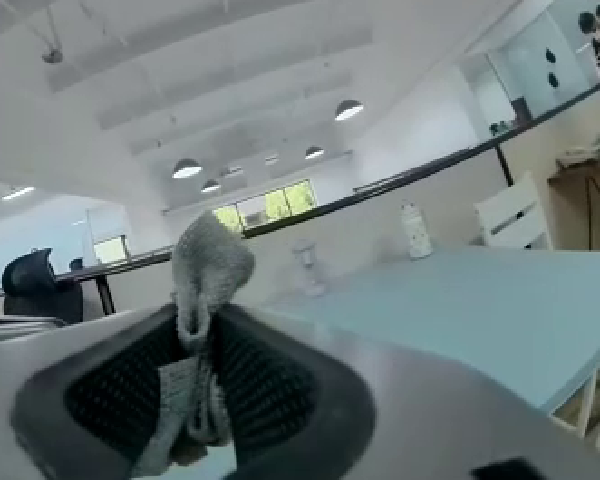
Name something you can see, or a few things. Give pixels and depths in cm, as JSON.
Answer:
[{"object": "grey cloth", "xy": [205, 285], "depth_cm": 10.2}]

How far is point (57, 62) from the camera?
1300 millimetres

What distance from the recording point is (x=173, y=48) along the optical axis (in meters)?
2.79

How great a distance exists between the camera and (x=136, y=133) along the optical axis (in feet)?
13.51

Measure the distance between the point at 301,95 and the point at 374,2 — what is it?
2.32 meters

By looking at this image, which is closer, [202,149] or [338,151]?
[202,149]

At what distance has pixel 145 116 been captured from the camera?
12.135ft

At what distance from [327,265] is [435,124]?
4.33 m

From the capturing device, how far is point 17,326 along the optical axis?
0.11 meters

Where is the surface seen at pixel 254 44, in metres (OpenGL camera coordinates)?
(-0.521, 2.974, -3.510)

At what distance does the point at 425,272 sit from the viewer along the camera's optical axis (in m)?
0.85

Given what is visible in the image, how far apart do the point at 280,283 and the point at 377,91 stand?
5480 millimetres

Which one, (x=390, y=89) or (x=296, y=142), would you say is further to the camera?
(x=296, y=142)

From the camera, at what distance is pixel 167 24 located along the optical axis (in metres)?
2.41

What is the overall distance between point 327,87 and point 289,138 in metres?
1.45

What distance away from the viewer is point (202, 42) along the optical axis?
9.725ft

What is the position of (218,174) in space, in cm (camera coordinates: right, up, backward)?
(-190.1, 152.2, -622.9)

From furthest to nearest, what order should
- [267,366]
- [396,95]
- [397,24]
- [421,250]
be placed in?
[396,95] > [397,24] > [421,250] > [267,366]
